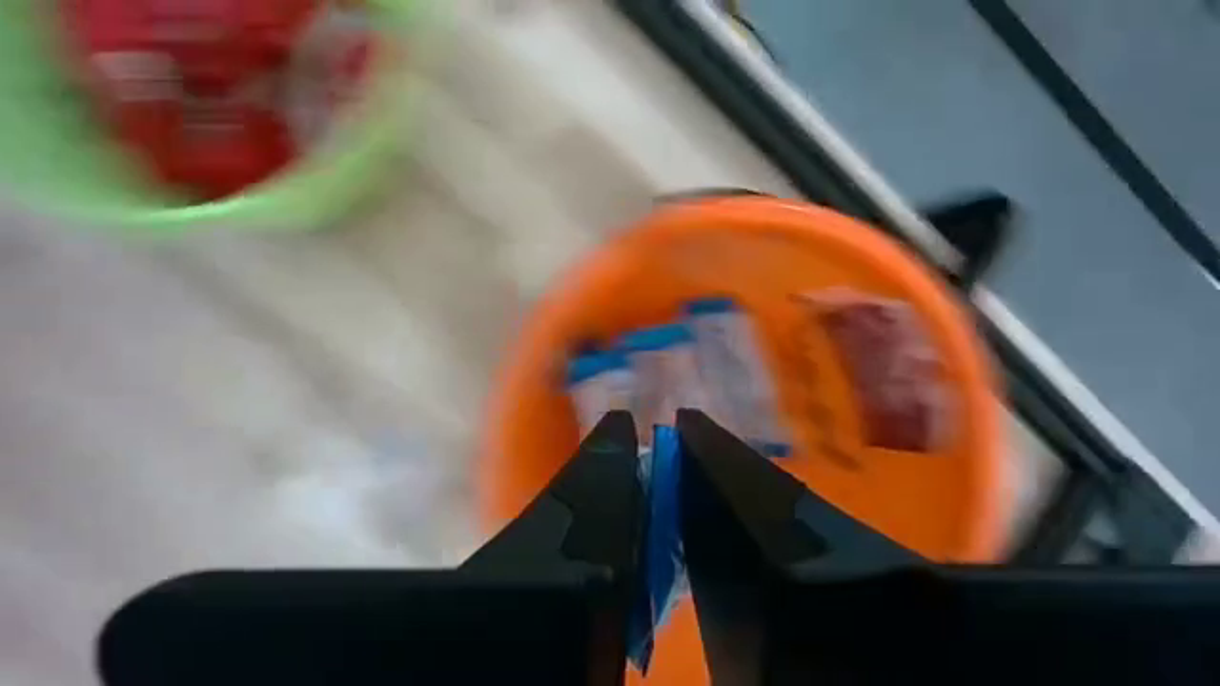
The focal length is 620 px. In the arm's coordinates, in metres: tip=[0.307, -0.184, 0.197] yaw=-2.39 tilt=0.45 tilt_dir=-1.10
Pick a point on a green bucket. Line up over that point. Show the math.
Green bucket: at (69, 174)
Spot straight below the gripper: (573, 407)
Error right in the picture ≈ -0.165 m
Error up in the picture ≈ 0.076 m
Picture right, in the arm's axes = (cos(yaw), sin(yaw)) = (cos(-2.39), sin(-2.39)) = (-0.731, -0.683)
Picture up, in the arm's axes = (-sin(yaw), cos(yaw)) = (0.683, -0.731)
Move = error right * picture right + error up * picture up = -0.165 * (-0.731, -0.683) + 0.076 * (0.683, -0.731) = (0.173, 0.057) m
New position = tip + move = (0.307, -0.184) + (0.173, 0.057) = (0.480, -0.127) m
Length of the move = sqrt(0.173^2 + 0.057^2) = 0.182 m
Already lined up (within 0.02 m)? 0.182 >= 0.02, so no
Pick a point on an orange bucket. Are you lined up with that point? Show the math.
Orange bucket: at (765, 250)
Spot straight below the gripper: (573, 407)
Error right in the picture ≈ 0.064 m
Error up in the picture ≈ 0.062 m
Picture right, in the arm's axes = (cos(yaw), sin(yaw)) = (cos(-2.39), sin(-2.39)) = (-0.731, -0.683)
Picture up, in the arm's axes = (-sin(yaw), cos(yaw)) = (0.683, -0.731)
Move = error right * picture right + error up * picture up = 0.064 * (-0.731, -0.683) + 0.062 * (0.683, -0.731) = (-0.004, -0.089) m
New position = tip + move = (0.307, -0.184) + (-0.004, -0.089) = (0.303, -0.273) m
Length of the move = sqrt((-0.004)^2 + (-0.089)^2) = 0.089 m
Lined up (within 0.02 m)? 0.089 >= 0.02, so no
